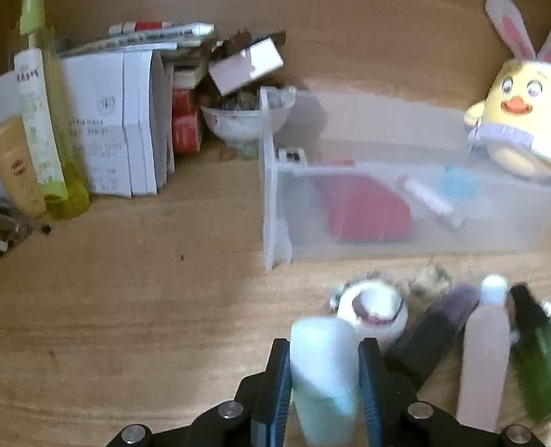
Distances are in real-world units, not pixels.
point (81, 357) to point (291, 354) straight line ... 13.8 cm
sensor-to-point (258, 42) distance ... 30.5 cm
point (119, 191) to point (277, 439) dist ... 27.4 cm
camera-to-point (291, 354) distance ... 10.6 cm
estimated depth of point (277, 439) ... 6.6 cm
